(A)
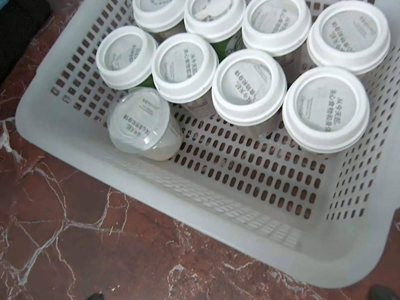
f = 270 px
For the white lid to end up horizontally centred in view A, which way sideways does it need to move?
Left

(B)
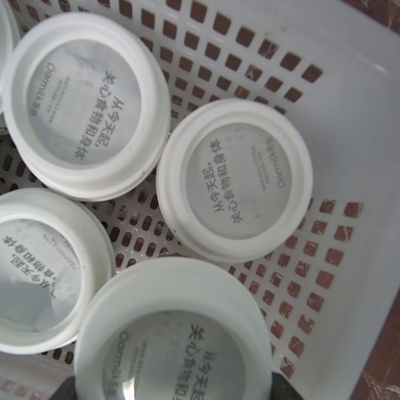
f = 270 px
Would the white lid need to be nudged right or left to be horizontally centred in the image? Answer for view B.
Right

